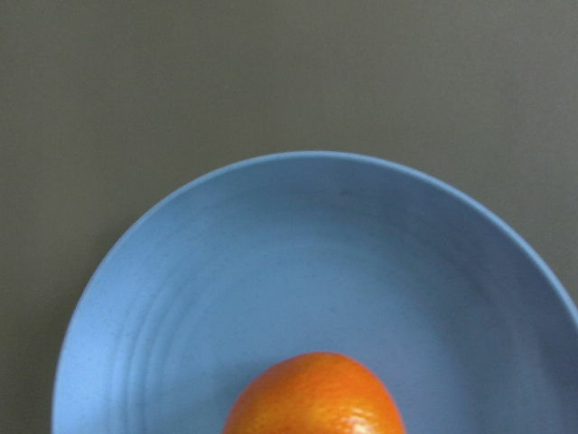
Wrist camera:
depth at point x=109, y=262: 18 cm
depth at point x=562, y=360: 15 cm
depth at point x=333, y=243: 19 cm
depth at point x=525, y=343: 16 cm
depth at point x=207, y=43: 21 cm
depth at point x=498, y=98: 18 cm
